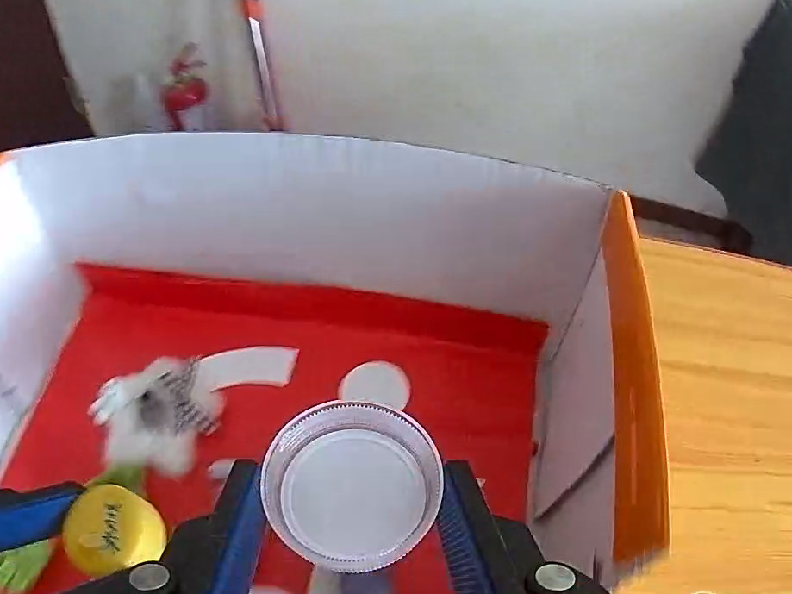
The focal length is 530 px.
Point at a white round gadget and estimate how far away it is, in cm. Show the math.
Pixel: (353, 472)
Edge pixels: (351, 402), (351, 572)
Span in the image = 572 - 402 = 170 px
Physical span ≈ 3.6 cm
Depth = focal length × physical span / span in the image = 530 × 3.6 / 170 = 11.2 cm
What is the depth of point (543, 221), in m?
0.191
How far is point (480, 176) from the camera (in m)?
0.184
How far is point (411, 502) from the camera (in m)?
0.108
